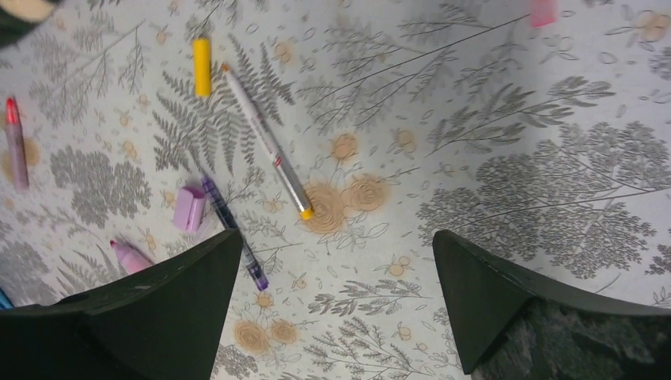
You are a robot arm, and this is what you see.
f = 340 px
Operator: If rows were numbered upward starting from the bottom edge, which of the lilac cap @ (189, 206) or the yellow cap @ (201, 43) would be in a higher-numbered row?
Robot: the yellow cap
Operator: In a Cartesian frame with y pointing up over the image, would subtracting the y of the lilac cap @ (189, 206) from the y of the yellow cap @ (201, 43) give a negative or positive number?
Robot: positive
